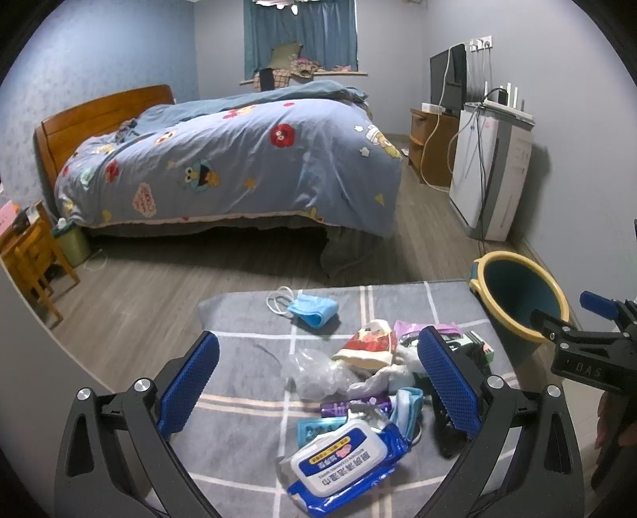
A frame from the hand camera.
Operator: How far is the surface at (254, 57) from me, looking through this camera? Use a full sentence.
Robot: The camera is separated from the surface at (254, 57) by 232.5 cm.
Operator: In this picture, how far from the camera is the surface at (169, 85)? Use a full sentence.
Robot: The surface at (169, 85) appears at a camera distance of 192.4 cm.
Operator: Tell me which of the surface at (176, 209) and the surface at (431, 346) is more distant from the lens. Use a full sentence.
Robot: Of the surface at (176, 209) and the surface at (431, 346), the camera is farther from the surface at (176, 209).
Operator: Give the 3D distance separating the surface at (313, 438) and the surface at (169, 85). Use a full sentence.
Robot: The estimated distance from the surface at (169, 85) to the surface at (313, 438) is 336.1 cm.
Operator: Tell me the distance from the viewpoint to the surface at (422, 225). Use a full sentence.
Robot: The surface at (422, 225) lies at roughly 107.6 cm from the camera.
Operator: Is the surface at (473, 242) out past 220 cm from the camera? (Y/N)
Robot: N.
Operator: Give the 3D distance separating the surface at (176, 209) and the surface at (254, 57). Use a full sentence.
Robot: The distance of the surface at (176, 209) from the surface at (254, 57) is about 296.8 cm.
Operator: dist the surface at (422, 225) to the surface at (473, 242)? Use a full sentence.
Robot: The surface at (473, 242) lies at a distance from the surface at (422, 225) of about 26.4 cm.
